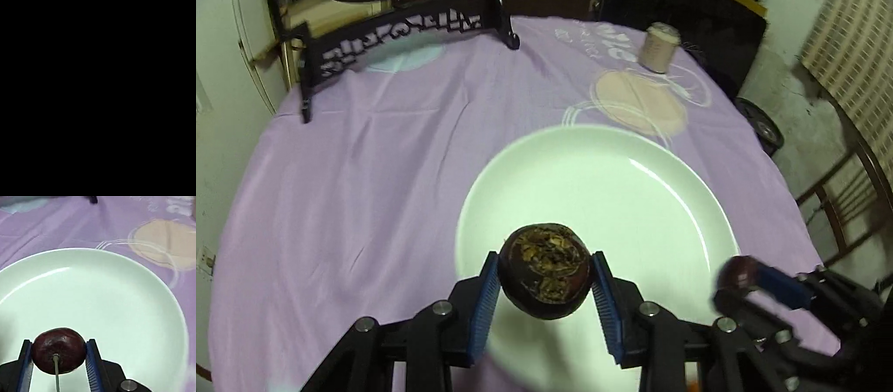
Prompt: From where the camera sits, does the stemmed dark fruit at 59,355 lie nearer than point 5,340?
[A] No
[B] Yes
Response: [B] Yes

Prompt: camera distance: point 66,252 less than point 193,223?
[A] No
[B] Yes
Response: [B] Yes

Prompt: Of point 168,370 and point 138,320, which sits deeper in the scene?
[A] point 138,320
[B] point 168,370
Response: [A] point 138,320

